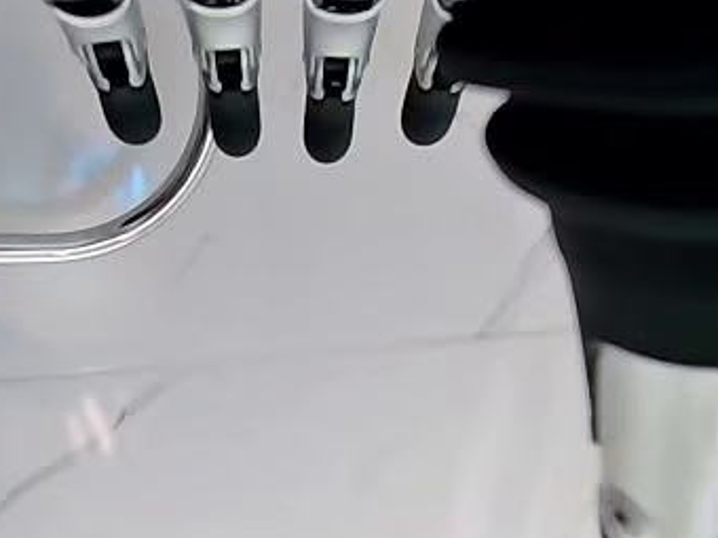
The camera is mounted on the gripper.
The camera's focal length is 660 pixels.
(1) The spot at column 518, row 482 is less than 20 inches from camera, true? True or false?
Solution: false
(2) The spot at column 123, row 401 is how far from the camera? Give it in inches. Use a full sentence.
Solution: Looking through the camera, the spot at column 123, row 401 is about 21.2 inches away.
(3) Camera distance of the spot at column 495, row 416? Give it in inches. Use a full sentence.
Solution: The spot at column 495, row 416 lies at roughly 30.7 inches from the camera.
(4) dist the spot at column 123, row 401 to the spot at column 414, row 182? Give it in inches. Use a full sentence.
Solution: The vector from the spot at column 123, row 401 to the spot at column 414, row 182 has a length of 12.9 inches.
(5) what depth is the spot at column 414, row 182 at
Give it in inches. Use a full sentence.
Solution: As far as I can tell, the spot at column 414, row 182 is 24.9 inches from the camera.
